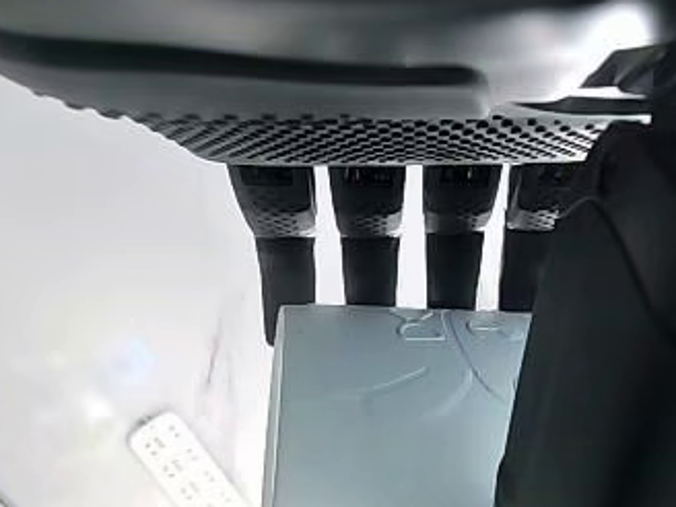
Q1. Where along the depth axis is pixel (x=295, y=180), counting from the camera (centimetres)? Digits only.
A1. 13.7

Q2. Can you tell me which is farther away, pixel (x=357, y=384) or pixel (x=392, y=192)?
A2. pixel (x=392, y=192)

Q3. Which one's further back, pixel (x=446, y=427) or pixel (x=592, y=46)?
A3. pixel (x=446, y=427)

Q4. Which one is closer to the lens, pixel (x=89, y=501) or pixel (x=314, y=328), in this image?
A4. pixel (x=314, y=328)

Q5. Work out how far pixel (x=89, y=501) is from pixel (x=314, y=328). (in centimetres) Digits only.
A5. 77.8

